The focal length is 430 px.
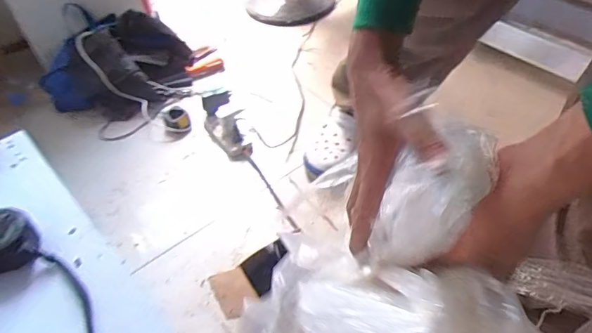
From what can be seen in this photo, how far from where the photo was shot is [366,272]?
1.274 feet

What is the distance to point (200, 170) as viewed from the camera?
96.9cm

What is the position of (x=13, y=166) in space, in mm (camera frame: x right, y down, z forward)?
(-382, 0, 584)

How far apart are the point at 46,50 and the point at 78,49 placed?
300mm

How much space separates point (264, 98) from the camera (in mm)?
1121

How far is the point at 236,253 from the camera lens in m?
0.800

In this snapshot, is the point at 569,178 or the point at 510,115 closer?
the point at 569,178

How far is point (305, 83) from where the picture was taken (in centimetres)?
113.3

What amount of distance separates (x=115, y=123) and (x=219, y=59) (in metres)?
0.336

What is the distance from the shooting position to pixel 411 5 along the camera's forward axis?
398mm

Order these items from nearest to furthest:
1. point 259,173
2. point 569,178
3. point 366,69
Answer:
point 569,178 < point 366,69 < point 259,173

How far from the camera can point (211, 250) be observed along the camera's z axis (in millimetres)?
808

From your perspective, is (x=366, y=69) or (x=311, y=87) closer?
(x=366, y=69)

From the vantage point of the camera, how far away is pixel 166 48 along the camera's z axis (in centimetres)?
131.9

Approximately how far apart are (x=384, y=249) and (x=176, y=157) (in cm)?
69.6

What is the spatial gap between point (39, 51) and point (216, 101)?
24.22 inches

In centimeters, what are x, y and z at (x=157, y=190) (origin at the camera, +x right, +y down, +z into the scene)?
(-29.2, 5.0, 91.1)

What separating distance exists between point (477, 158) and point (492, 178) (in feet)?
0.069

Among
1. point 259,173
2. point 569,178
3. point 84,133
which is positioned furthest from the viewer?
point 84,133

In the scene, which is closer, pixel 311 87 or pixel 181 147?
pixel 181 147

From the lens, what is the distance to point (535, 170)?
0.328 metres

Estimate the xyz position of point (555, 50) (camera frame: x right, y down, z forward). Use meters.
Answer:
(0.678, -0.302, 1.131)

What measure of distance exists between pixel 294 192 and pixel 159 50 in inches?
27.01
